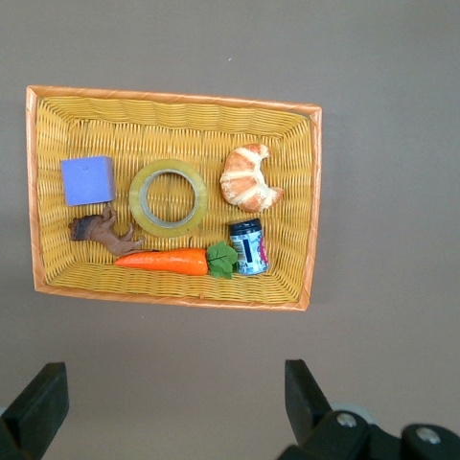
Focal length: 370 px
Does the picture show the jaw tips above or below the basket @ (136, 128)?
Below
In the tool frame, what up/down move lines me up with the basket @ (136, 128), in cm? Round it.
17 centimetres up
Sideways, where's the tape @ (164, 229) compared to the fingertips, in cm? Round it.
4 centimetres to the left
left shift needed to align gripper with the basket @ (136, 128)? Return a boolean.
True
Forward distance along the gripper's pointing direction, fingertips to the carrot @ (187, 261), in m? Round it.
Approx. 0.38 metres
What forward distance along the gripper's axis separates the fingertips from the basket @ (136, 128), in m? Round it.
Approx. 0.41 metres
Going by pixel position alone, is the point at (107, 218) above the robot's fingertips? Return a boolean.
True
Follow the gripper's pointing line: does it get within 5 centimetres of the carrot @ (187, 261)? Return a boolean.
True
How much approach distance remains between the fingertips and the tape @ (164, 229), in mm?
Approx. 379 millimetres
